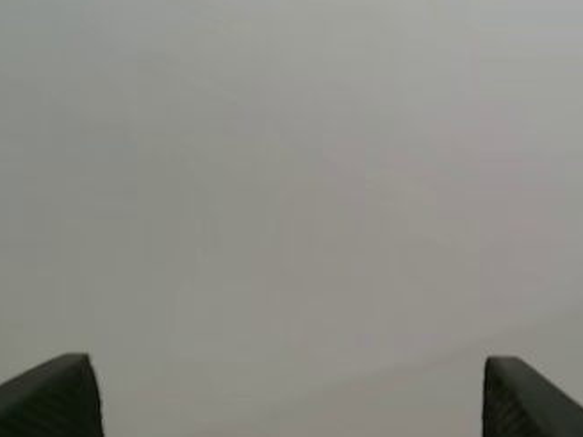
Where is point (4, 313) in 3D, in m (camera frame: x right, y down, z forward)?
(-0.156, 0.052, 0.398)

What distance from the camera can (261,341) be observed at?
1.254ft

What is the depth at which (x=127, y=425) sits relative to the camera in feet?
1.359

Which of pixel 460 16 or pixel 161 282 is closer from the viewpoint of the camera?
pixel 460 16

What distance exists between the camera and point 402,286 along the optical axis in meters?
0.359

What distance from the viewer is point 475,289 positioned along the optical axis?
1.158ft

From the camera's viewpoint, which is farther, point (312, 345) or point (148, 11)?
point (312, 345)

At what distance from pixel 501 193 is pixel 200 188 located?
15.2 cm

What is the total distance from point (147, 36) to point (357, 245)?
0.146m

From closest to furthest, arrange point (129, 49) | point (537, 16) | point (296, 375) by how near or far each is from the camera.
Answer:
1. point (537, 16)
2. point (129, 49)
3. point (296, 375)

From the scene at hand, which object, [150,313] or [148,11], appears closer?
[148,11]

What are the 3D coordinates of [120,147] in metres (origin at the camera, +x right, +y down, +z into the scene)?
(-0.085, -0.036, 0.359)

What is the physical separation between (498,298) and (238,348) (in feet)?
0.470

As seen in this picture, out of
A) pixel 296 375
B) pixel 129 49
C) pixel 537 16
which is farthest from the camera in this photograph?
pixel 296 375

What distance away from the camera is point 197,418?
405 mm

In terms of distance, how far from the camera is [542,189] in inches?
12.98

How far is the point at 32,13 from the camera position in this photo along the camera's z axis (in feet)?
1.134

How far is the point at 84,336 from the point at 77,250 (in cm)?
5.1

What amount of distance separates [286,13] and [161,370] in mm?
207

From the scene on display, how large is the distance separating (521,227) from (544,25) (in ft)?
0.325

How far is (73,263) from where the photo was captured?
383mm

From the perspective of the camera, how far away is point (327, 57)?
329 millimetres

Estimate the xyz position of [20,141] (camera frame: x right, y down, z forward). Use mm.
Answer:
(-136, -39, 366)
